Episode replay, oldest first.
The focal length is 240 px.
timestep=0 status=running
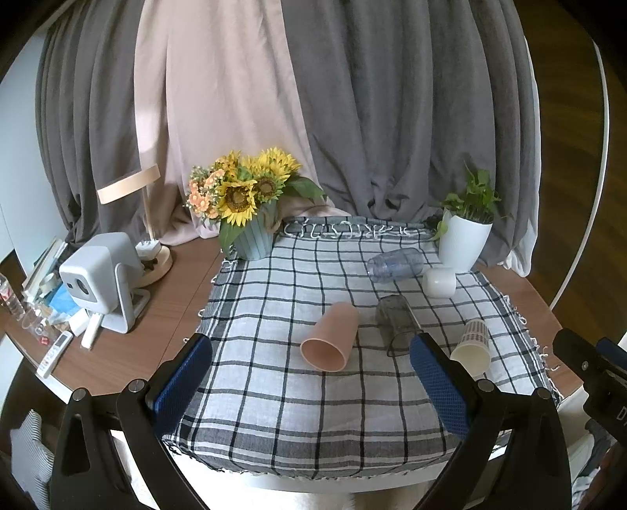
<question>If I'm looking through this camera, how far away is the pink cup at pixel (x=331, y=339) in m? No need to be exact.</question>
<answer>0.33</answer>
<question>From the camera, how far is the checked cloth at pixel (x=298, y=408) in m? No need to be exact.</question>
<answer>0.31</answer>
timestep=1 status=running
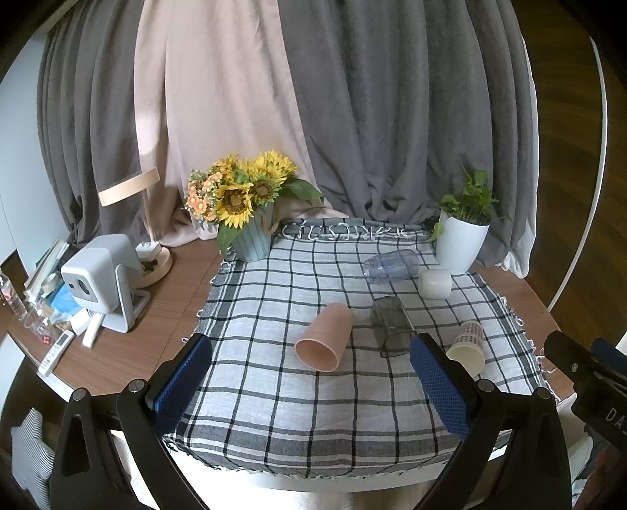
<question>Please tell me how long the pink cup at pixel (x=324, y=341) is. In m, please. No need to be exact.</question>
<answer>0.12</answer>
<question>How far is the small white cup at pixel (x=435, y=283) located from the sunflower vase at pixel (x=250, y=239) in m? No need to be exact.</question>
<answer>0.44</answer>
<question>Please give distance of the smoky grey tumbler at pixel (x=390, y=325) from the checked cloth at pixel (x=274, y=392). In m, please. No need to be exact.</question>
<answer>0.25</answer>
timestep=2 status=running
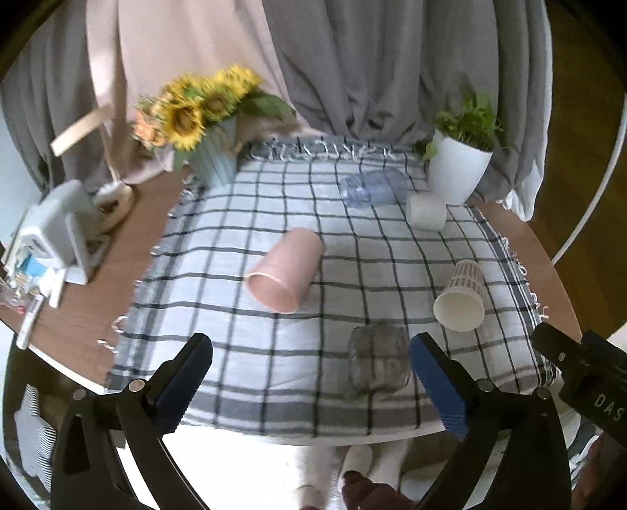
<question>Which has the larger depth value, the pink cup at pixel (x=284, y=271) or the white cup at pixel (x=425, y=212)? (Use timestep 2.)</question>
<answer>white cup</answer>
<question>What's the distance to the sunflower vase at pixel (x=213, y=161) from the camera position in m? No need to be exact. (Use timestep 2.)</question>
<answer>0.46</answer>
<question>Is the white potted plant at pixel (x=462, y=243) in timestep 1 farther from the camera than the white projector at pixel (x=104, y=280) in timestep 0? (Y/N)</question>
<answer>Y</answer>
